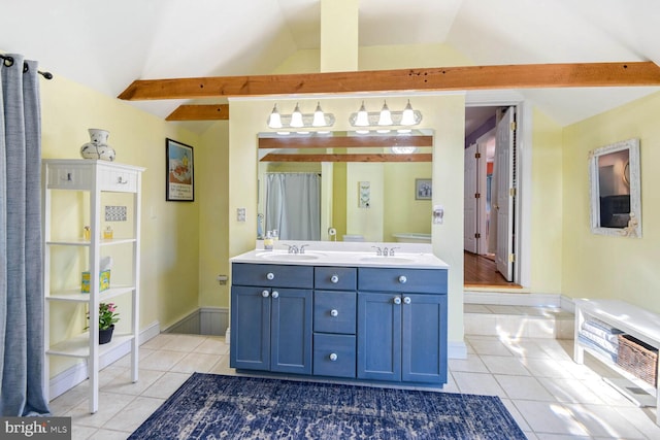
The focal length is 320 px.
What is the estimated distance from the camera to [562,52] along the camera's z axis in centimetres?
244

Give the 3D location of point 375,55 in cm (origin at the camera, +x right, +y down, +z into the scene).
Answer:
(46, -164, 320)

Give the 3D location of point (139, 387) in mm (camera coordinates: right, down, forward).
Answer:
(-1305, 1153, 2209)

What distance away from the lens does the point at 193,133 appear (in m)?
3.58

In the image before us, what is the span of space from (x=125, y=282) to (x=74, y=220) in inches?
28.7

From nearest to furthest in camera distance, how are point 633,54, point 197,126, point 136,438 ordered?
1. point 136,438
2. point 633,54
3. point 197,126

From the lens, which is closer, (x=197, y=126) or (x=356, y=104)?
(x=356, y=104)

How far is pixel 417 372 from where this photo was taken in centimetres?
217

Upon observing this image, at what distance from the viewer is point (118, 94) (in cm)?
251

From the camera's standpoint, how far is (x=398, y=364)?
2176 mm

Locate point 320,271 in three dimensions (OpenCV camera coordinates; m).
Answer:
(-0.07, 0.36, 2.26)

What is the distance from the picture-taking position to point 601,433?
5.86 feet

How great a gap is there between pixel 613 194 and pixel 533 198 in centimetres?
78

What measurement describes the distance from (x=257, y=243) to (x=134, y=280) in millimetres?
1007

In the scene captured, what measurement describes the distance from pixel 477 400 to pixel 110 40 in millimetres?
3324

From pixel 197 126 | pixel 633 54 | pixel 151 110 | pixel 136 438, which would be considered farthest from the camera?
pixel 197 126

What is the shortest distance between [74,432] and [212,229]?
2211 millimetres

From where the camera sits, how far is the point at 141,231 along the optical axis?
2.90m

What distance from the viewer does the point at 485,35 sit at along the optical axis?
9.03ft

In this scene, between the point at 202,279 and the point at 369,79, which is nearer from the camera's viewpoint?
the point at 369,79

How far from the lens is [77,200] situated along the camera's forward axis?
227cm

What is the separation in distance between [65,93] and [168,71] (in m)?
0.73

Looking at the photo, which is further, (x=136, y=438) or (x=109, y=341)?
(x=109, y=341)
